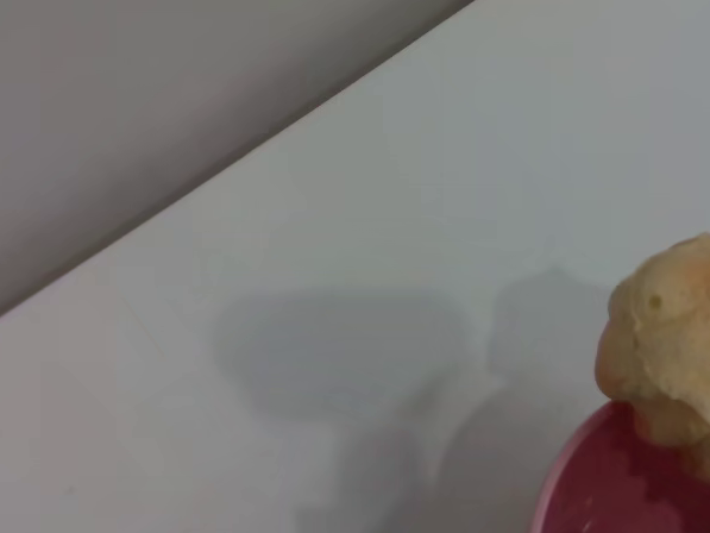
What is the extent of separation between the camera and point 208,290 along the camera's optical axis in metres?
0.31

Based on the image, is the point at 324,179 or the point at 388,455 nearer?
the point at 388,455

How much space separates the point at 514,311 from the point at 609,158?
8.6 cm

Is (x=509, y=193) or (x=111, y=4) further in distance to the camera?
(x=509, y=193)

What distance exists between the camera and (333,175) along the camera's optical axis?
334mm

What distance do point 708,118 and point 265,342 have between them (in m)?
0.22

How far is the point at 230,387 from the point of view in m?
0.29

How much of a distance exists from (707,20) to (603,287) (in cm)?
15.5

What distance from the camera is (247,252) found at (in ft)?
1.05

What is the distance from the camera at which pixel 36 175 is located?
0.30 metres

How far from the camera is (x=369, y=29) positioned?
0.38 metres

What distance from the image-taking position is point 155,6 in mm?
281

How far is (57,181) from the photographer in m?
0.31

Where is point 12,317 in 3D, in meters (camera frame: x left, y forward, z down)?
(0.149, 0.315, 0.022)

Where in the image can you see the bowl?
[613,494]

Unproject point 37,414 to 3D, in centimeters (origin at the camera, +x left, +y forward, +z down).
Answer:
(12.9, 29.3, 6.0)

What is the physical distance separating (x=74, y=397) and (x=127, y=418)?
0.083 ft
